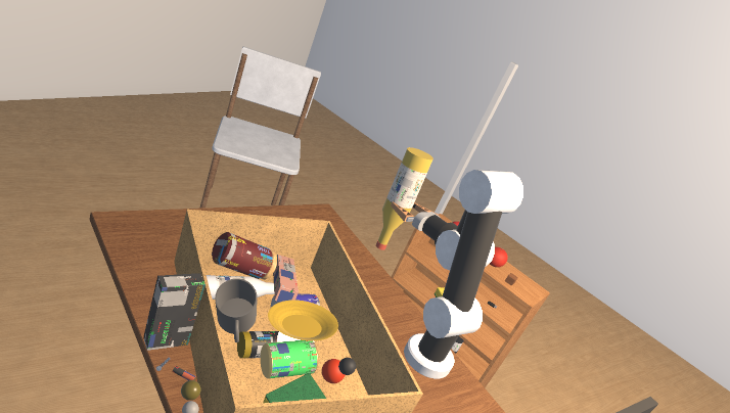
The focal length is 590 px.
Q1. i need the depth for the spot at pixel 210,239
Reply in plain English.
A1. The camera is 1.52 meters from the spot at pixel 210,239.

Q2. Give me the range from the camera to the mug seen at 236,304. Reply in plain English.
A2. Its depth is about 1.38 meters.

Q3. In three-dimensional space, how far apart are the spot at pixel 189,384 and the mug seen at 236,304? Reply in plain English.
A3. That's roughly 0.25 meters.

